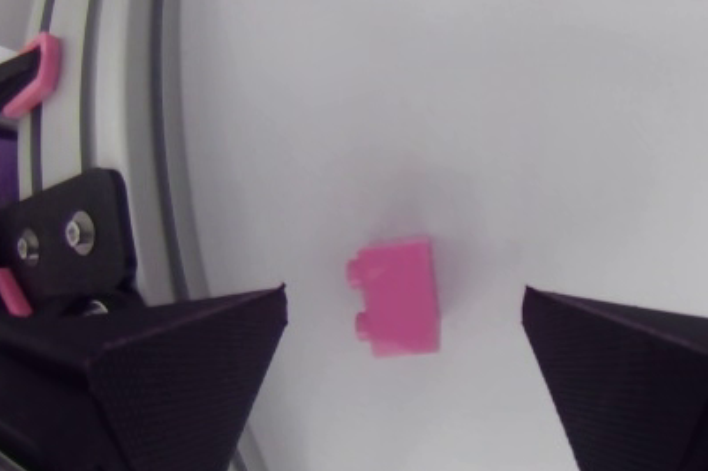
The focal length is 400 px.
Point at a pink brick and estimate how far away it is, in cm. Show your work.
Pixel: (396, 295)
Edge pixels: (387, 242), (399, 355)
Size in pixels = √((399 − 387)² + (355 − 242)²) = 114 px
Real size ≈ 3.2 cm
Distance from the camera = focal length × real size / size in pixels = 400 × 3.2 / 114 = 11.2 cm
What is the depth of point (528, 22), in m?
0.137
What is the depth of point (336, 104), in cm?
14.1
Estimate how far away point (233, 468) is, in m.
0.117
